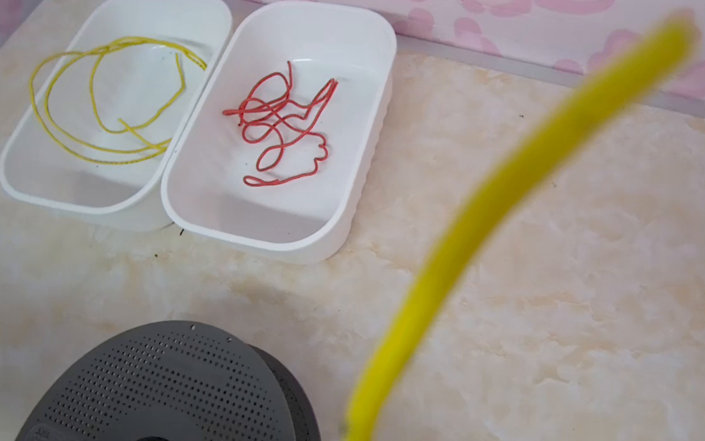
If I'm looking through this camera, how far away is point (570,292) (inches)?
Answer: About 13 in
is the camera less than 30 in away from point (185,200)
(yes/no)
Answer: Yes
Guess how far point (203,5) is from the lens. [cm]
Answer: About 47 cm
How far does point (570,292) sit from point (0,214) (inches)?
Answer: About 22 in
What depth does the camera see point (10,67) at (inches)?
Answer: About 23 in
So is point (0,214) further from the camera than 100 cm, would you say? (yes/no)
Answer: No
